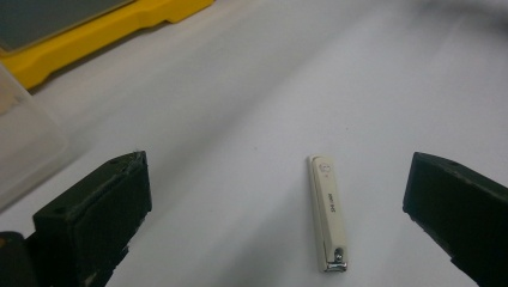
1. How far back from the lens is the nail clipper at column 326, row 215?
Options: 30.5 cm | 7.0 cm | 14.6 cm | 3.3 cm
14.6 cm
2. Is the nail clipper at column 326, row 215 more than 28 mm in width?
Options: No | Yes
No
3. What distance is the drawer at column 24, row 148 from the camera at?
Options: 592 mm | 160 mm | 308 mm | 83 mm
160 mm
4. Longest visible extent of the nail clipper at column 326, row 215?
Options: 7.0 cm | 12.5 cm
7.0 cm
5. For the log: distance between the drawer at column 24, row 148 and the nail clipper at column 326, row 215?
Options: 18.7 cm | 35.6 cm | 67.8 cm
18.7 cm
